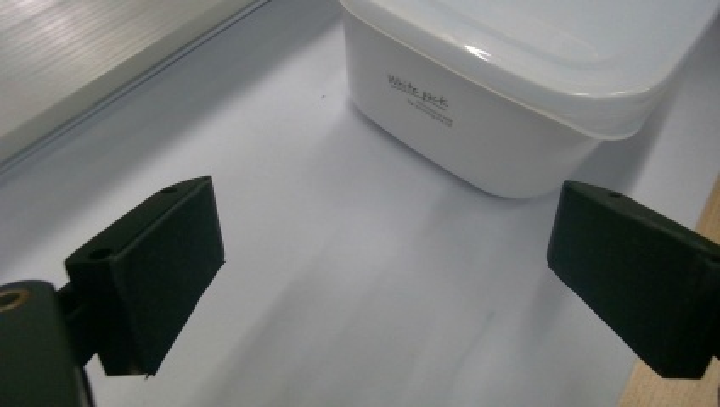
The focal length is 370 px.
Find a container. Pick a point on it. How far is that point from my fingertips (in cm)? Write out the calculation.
Where the fingertips would meet: pixel (393, 210), depth ~ 11.2 cm
Container: pixel (510, 94), depth ~ 10.3 cm
Ahead = object depth - fingertip depth = 10.3 - 11.2 = -0.9 cm
Right of the fingertips ~ 3.2 cm
Down from the fingertips ~ -3.3 cm
Distance = sqrt(ahead**2 + right**2 + down**2) = sqrt((-0.9)**2 + 3.2**2 + (-3.3)**2) = 4.7 cm
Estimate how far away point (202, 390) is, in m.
0.117
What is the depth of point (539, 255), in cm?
14.1
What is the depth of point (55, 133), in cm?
16.5
